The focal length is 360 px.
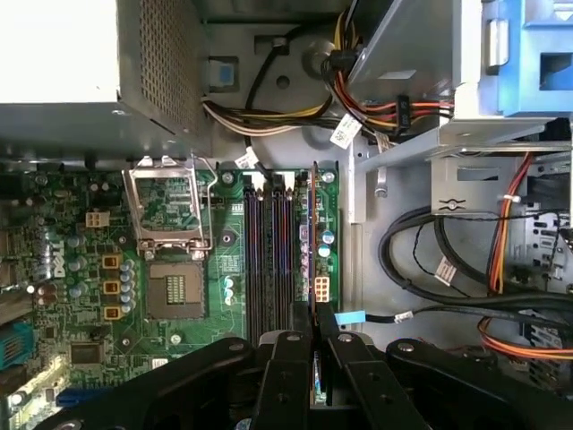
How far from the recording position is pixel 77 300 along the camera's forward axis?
255mm

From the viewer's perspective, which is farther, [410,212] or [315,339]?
[410,212]

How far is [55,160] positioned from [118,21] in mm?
186

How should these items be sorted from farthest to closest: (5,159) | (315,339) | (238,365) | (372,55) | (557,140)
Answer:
(5,159) → (557,140) → (372,55) → (315,339) → (238,365)

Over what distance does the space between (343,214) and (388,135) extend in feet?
0.216

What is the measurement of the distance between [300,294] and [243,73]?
6.53 inches

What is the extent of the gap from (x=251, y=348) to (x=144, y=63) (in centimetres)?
10.9

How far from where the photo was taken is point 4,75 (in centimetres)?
10.9

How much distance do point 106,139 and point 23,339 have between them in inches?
6.85

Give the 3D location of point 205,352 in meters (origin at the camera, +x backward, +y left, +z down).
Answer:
(-0.107, 0.025, 0.041)

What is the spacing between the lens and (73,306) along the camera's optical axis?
0.256 metres

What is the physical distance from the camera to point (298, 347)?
0.114 metres

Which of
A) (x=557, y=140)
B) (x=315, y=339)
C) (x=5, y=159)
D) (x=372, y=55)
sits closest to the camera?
(x=315, y=339)

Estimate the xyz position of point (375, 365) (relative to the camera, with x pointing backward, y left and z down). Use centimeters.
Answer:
(-9.7, -2.4, 4.0)

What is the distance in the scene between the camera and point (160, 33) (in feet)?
0.492

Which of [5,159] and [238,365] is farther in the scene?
[5,159]

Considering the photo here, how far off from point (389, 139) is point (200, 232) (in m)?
0.144

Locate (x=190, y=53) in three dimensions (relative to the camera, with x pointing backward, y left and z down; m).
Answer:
(-0.202, 0.056, -0.095)

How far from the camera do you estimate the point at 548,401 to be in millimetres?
81

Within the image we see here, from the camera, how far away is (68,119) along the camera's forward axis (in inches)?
5.22

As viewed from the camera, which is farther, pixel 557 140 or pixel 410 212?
pixel 410 212

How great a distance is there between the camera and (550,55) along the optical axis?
0.344ft

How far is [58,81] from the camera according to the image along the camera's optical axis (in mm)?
110
